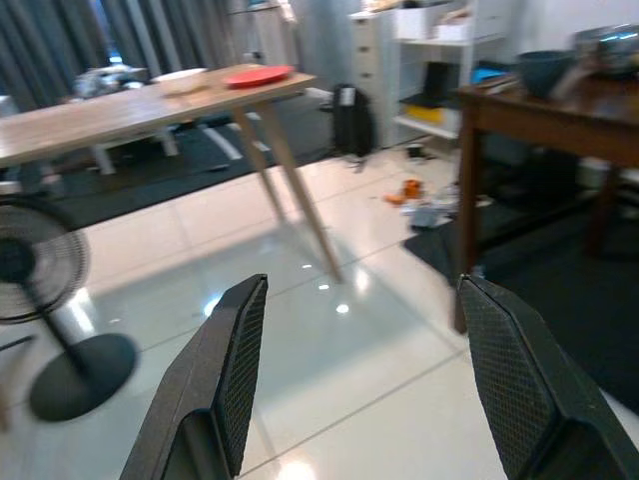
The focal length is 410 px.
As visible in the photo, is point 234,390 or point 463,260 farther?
point 463,260

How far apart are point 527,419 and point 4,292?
1149 mm

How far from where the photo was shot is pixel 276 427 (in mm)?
934

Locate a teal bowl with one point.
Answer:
(545, 68)

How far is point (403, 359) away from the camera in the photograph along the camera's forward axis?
1.041 metres

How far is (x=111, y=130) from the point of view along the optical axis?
34.25 inches

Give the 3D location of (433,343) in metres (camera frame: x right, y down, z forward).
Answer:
(0.299, 0.288, 1.072)

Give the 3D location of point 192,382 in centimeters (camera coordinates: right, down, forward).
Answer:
(-2.3, 2.6, 7.2)

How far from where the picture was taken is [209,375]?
7.2 centimetres

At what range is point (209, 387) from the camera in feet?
0.227

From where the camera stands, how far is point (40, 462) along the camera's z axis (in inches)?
36.70

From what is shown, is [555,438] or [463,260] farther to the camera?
[463,260]

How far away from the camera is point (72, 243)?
3.272 feet

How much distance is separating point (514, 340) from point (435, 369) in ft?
3.310

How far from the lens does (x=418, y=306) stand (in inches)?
47.33

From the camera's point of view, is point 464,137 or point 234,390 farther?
point 464,137

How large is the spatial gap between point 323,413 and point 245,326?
94.9cm

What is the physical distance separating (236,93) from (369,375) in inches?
30.51
